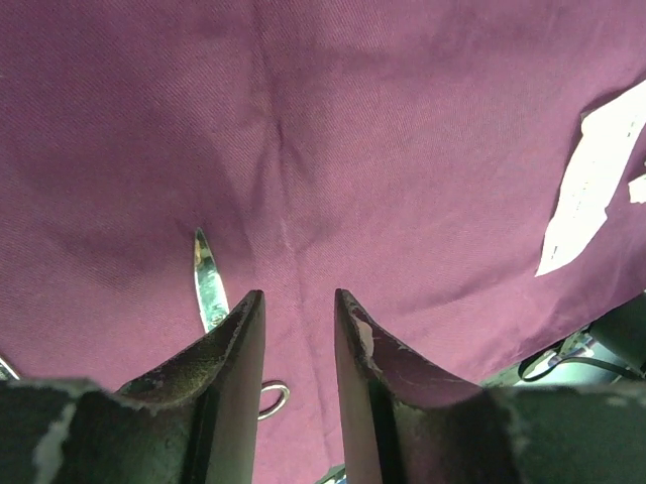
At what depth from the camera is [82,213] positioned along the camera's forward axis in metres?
0.11

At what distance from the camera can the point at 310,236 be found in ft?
0.55

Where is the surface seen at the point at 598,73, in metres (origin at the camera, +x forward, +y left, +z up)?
(0.207, -0.127, 0.078)

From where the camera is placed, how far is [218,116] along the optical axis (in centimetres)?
11.9

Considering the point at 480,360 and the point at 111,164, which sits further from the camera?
the point at 480,360

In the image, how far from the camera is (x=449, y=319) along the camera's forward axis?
0.903 ft

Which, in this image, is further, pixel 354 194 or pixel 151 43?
pixel 354 194

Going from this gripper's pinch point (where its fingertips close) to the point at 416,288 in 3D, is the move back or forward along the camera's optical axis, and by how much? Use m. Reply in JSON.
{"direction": "forward", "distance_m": 0.084}

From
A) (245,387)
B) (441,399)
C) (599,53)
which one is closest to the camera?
(441,399)

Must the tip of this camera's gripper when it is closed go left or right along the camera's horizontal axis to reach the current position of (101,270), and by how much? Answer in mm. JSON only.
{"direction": "left", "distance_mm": 58}

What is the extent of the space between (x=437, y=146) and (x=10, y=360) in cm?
16.6

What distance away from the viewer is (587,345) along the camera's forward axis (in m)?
0.43

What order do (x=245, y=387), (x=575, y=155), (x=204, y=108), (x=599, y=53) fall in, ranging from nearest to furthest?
1. (x=245, y=387)
2. (x=204, y=108)
3. (x=599, y=53)
4. (x=575, y=155)

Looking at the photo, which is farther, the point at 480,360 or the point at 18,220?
the point at 480,360

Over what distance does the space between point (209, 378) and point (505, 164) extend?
18.1 centimetres

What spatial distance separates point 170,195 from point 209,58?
0.04m

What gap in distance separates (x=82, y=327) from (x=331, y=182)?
0.313 ft

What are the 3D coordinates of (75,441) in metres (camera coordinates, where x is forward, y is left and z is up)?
(0.031, 0.018, -0.015)

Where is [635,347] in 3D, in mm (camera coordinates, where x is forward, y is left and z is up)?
(390, -273, -92)

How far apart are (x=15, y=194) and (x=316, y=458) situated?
0.848 ft

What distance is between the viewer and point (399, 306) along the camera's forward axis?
234 mm

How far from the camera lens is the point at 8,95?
0.09 meters

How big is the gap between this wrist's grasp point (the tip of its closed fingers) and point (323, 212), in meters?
0.03

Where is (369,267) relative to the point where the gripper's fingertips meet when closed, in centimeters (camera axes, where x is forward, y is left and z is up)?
(5.1, -3.0, 0.7)

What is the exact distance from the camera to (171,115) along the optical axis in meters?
0.11

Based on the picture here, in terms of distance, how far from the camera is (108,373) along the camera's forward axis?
0.15 metres

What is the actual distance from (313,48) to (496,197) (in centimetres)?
13.8
